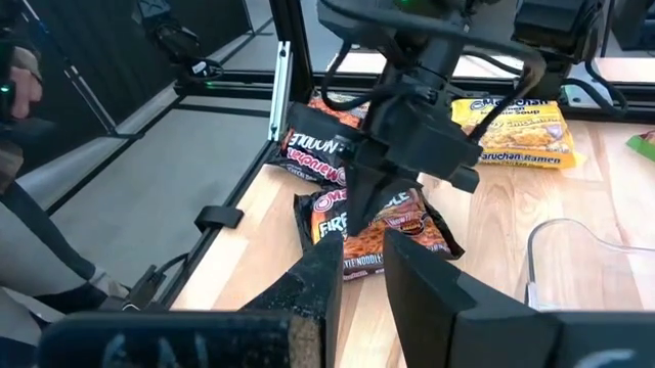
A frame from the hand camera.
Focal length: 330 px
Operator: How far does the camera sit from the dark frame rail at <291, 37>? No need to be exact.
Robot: 496 millimetres.
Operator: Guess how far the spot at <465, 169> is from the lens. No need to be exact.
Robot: 293 millimetres.
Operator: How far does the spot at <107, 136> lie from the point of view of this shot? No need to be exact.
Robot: 2140 millimetres.
